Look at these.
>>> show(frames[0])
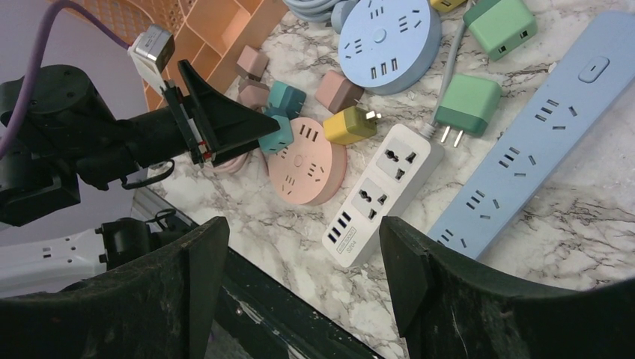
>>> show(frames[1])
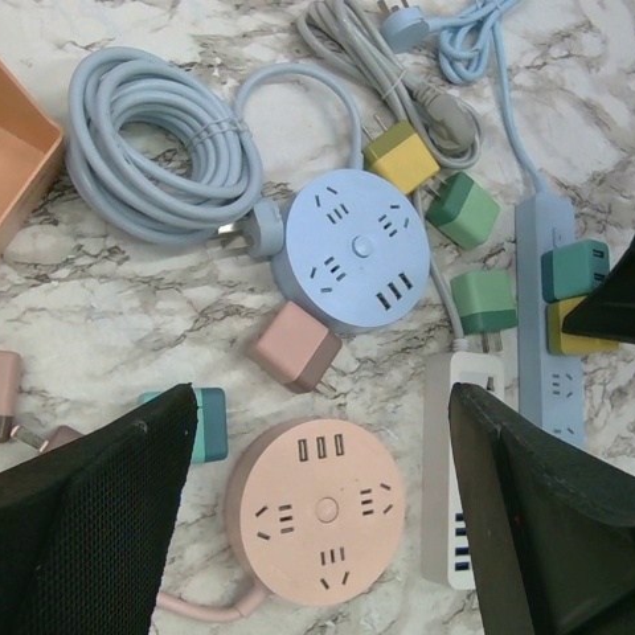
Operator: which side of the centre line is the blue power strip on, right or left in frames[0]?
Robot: right
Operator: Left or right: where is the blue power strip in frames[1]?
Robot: right
